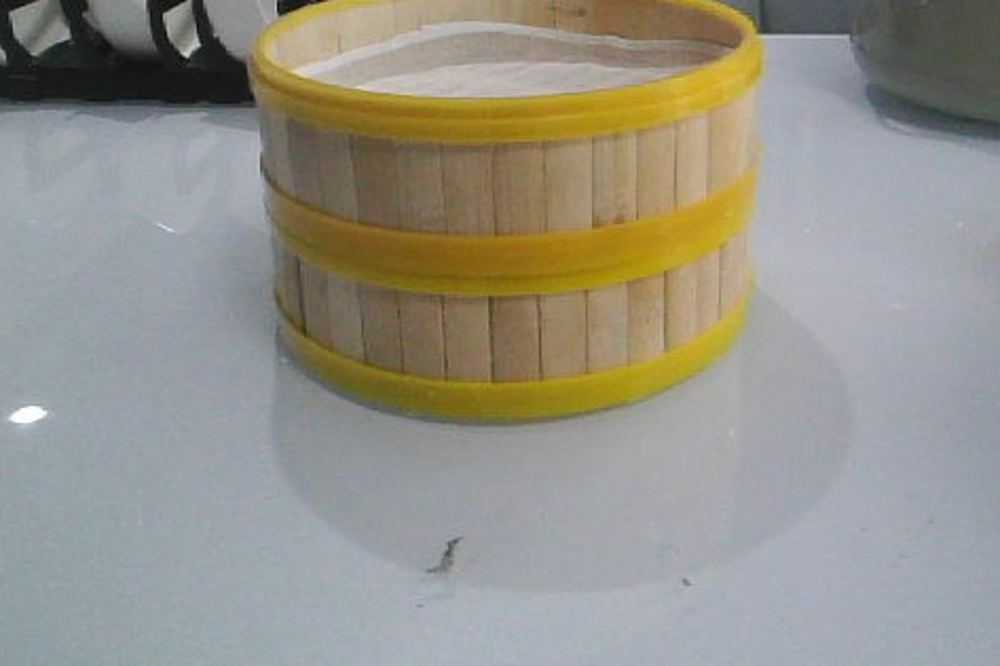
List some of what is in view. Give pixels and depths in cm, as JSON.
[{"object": "black dish rack", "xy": [43, 56], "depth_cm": 82.9}]
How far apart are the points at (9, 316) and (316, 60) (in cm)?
18.6
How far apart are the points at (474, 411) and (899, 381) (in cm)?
17.6
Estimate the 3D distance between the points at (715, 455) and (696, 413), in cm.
2.9
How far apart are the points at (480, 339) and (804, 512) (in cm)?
13.1
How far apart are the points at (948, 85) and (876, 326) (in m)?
0.275
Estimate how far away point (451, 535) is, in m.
0.348
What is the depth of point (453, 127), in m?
0.358
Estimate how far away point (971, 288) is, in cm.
50.8
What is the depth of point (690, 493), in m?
0.368
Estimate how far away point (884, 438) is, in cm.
39.6
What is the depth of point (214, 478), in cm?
37.5
